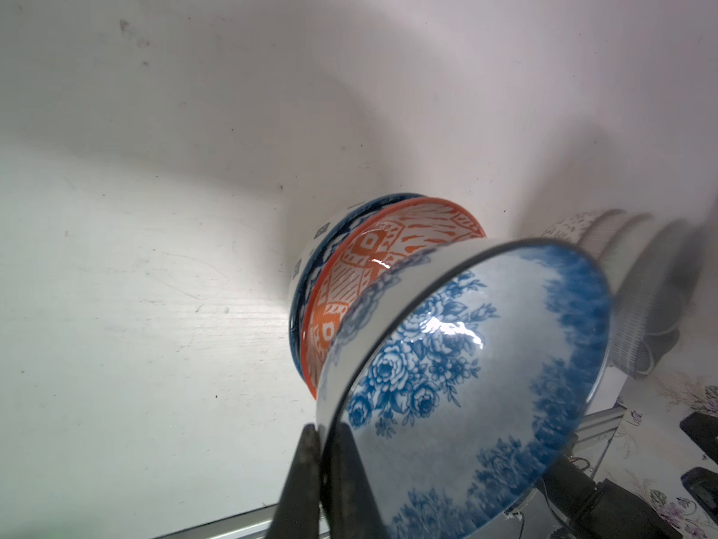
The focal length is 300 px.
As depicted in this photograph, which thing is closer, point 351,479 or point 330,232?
point 351,479

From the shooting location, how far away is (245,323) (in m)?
0.187

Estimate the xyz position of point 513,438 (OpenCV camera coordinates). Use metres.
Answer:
(0.069, 0.072, 0.146)

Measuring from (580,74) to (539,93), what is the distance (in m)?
0.052

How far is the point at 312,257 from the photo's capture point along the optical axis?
134 millimetres

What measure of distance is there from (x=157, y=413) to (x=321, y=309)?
0.138m

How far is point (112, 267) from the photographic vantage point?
0.140 m

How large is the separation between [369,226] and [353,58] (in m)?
0.104

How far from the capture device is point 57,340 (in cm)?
13.7

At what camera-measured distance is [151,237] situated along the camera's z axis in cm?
14.5

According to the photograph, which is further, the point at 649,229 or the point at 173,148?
the point at 649,229

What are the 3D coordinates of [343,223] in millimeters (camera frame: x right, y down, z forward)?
(-8, -20, 135)

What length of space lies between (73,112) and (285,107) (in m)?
0.094

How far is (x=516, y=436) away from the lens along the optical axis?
0.477ft

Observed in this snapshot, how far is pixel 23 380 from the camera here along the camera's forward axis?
0.135 m

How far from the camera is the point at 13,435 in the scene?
13.9 cm

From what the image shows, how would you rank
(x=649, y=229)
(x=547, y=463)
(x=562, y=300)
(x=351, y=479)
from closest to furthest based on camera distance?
1. (x=351, y=479)
2. (x=562, y=300)
3. (x=547, y=463)
4. (x=649, y=229)

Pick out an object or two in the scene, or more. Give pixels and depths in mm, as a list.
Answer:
- orange geometric bowl (370, 262): 126 mm
- blue-white floral bowl (487, 373): 148 mm
- blue-and-white bowl (317, 254): 133 mm
